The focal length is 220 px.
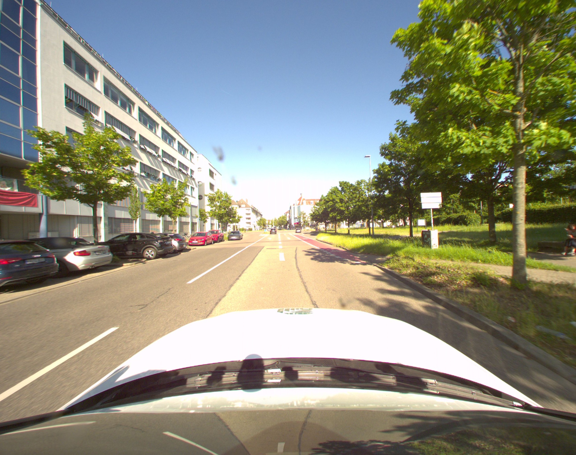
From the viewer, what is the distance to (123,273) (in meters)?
8.23

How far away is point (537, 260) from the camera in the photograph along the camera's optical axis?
6702mm

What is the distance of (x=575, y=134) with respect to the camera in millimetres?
3789

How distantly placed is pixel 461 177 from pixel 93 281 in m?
19.4

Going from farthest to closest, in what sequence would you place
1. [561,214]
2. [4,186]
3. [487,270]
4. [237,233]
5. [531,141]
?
[237,233] > [561,214] > [4,186] > [487,270] > [531,141]

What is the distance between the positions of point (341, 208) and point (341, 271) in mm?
28112

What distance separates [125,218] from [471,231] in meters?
37.9

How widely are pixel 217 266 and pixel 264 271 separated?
2407mm

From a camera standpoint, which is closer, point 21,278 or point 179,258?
point 21,278

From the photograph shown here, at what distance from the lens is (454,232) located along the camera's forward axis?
73.5 ft

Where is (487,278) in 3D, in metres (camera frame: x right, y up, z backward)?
(4.55, -1.20, -5.03)

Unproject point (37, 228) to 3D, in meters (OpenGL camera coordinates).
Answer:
(-20.27, -0.16, -17.14)

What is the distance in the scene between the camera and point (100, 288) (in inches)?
236

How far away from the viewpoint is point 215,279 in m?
6.63

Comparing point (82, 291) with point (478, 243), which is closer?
point (82, 291)

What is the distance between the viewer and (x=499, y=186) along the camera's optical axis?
1239cm

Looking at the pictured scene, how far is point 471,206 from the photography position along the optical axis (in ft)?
111

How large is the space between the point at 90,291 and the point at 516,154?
1040 centimetres

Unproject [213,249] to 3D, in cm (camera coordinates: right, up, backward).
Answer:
(-621, -184, -1706)

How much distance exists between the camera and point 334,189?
3673 centimetres

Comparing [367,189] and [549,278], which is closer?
[549,278]

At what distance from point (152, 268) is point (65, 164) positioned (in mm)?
5878

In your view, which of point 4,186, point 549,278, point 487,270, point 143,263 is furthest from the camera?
point 4,186
